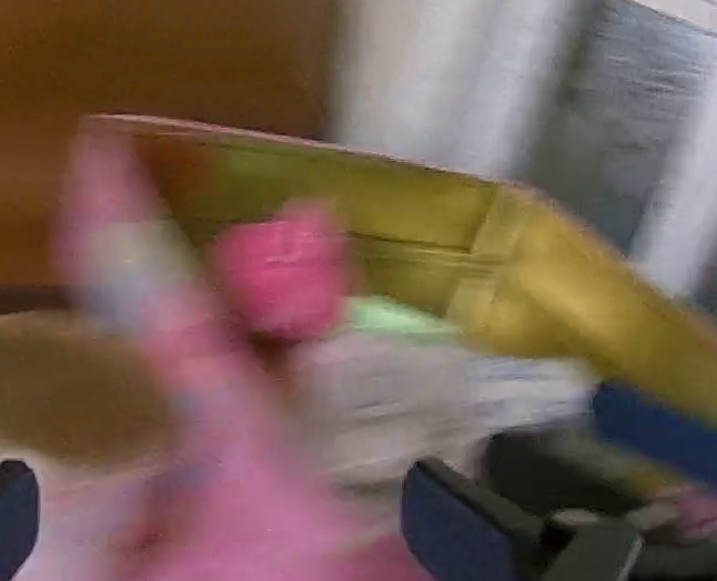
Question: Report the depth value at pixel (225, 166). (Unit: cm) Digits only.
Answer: 44.9

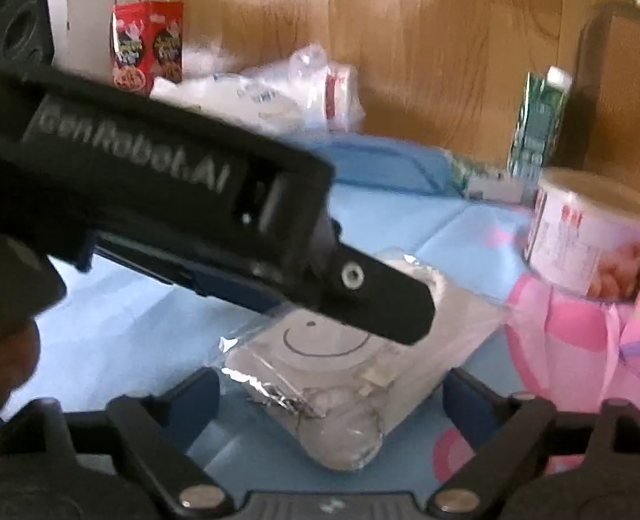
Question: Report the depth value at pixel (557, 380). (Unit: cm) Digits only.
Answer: 15.2

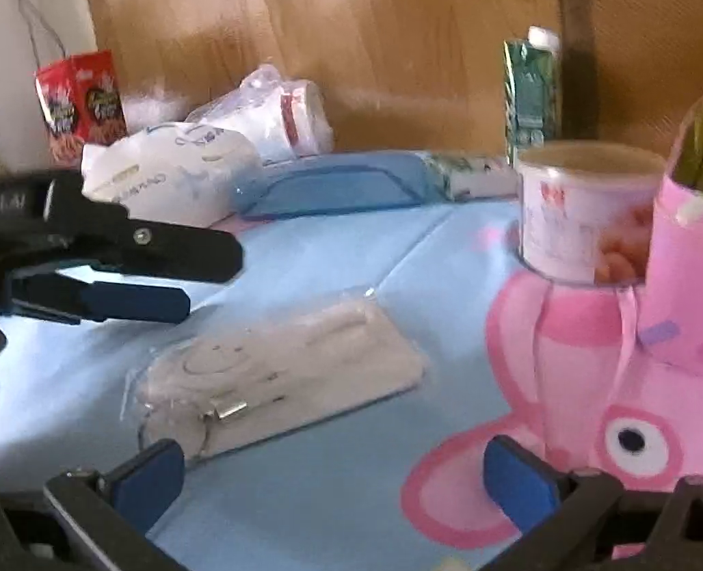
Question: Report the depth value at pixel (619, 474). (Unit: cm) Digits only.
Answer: 13.0

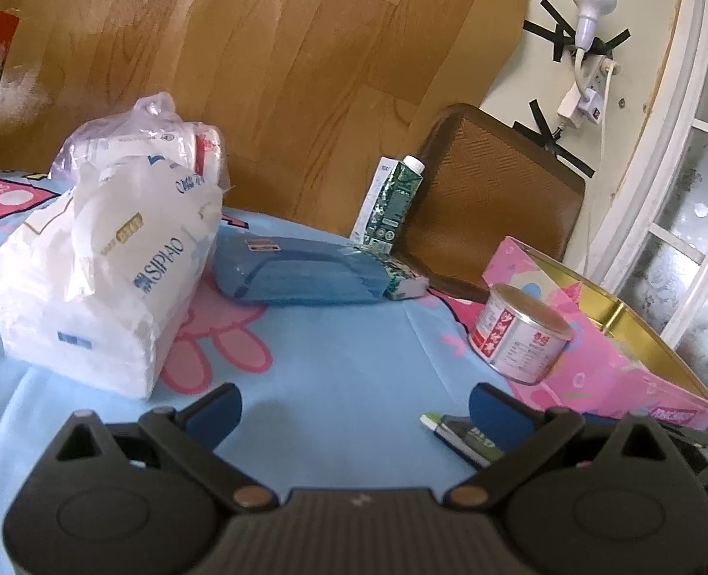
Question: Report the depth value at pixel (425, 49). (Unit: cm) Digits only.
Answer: 38.8

